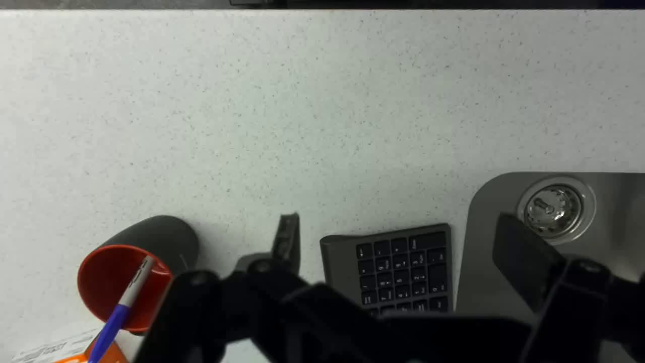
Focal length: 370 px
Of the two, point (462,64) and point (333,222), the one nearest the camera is point (462,64).
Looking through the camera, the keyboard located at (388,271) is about 16 in away.
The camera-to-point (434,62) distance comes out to 14 in.
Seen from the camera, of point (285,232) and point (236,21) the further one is point (236,21).
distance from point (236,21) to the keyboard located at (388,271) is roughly 11 in
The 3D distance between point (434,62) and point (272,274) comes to 12 in.
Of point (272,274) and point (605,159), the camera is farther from point (605,159).
